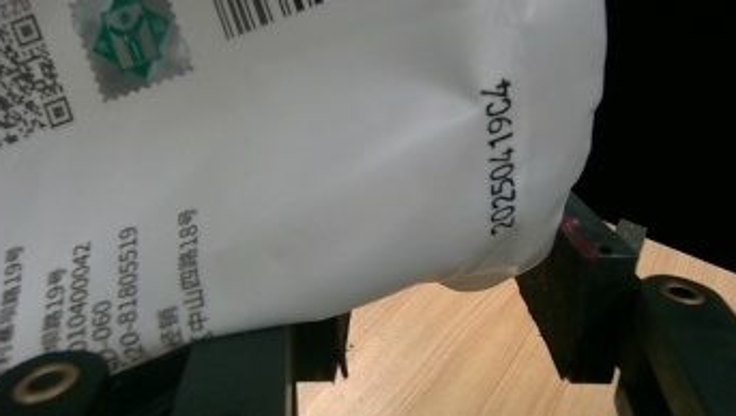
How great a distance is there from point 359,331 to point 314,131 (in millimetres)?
208

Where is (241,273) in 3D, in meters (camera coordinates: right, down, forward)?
(-0.016, 0.008, 0.062)

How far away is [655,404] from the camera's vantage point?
6.6 cm

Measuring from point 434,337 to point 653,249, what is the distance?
19.0 cm

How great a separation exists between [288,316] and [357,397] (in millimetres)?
172

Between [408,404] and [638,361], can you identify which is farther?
[408,404]

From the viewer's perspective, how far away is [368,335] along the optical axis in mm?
250

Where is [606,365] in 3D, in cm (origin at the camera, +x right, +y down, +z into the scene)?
(4.0, 2.6, 7.6)

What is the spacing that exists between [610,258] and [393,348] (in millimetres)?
189

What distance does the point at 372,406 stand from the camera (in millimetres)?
217

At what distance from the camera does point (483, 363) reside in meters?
0.24

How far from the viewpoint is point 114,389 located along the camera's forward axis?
0.06 m

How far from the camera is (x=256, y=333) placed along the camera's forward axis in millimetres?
63

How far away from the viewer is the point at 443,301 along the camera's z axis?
10.80 inches

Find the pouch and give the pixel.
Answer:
[290,146]

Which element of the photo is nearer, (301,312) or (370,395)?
(301,312)

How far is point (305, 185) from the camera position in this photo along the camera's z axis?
59mm

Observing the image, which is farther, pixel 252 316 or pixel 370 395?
pixel 370 395
